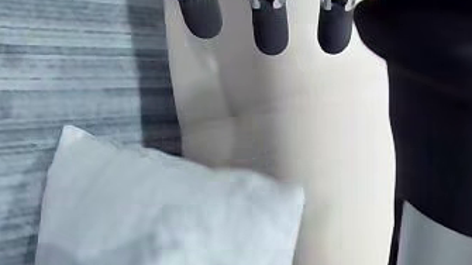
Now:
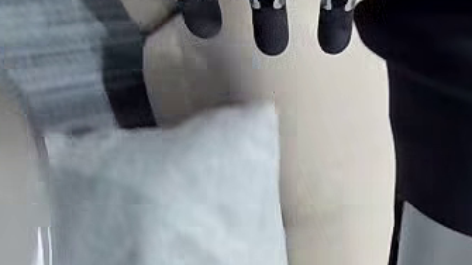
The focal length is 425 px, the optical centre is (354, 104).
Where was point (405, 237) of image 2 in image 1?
on the gripper
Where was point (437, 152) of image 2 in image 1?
on the gripper
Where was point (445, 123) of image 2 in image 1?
on the gripper
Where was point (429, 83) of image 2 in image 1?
on the gripper
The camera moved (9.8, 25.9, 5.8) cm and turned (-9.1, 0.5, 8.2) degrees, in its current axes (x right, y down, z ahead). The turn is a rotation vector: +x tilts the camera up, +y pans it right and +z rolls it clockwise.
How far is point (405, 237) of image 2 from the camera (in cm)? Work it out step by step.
Same point in image 1: it moves with the camera, so can't triangulate
Depth ≈ 8.7 cm
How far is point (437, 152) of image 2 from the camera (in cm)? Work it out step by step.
Same point in image 1: it moves with the camera, so can't triangulate
Depth ≈ 7.5 cm
